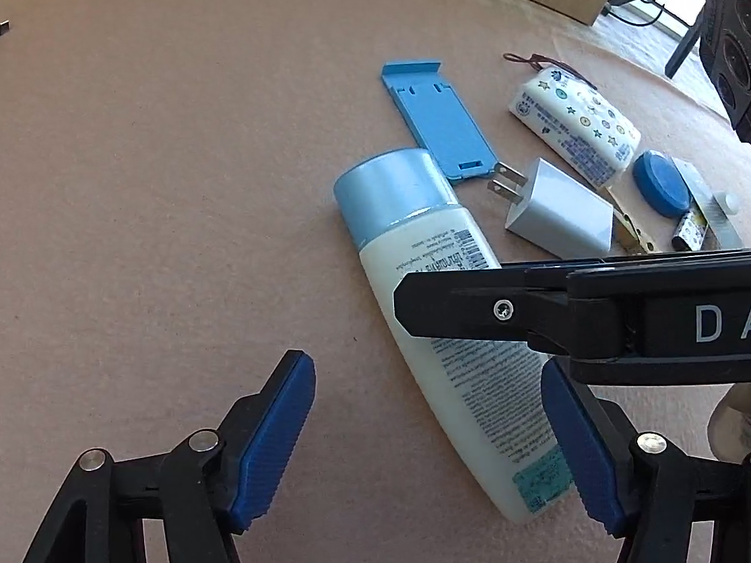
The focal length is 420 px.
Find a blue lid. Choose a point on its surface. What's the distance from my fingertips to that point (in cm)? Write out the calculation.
Where the fingertips would meet: at (427, 355), depth: about 13.1 cm
Blue lid: at (393, 187), depth: about 14.3 cm
Forward = object depth - fingertip depth = 14.3 - 13.1 = 1.2 cm
Right of the fingertips: about -1.2 cm
Down from the fingertips: about -5.6 cm
Distance = sqrt(forward^2 + right^2 + down^2) = sqrt(1.2^2 + (-1.2)^2 + (-5.6)^2) = 5.9 cm
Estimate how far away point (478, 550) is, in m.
0.120
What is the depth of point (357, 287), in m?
0.153
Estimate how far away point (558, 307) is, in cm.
8.2
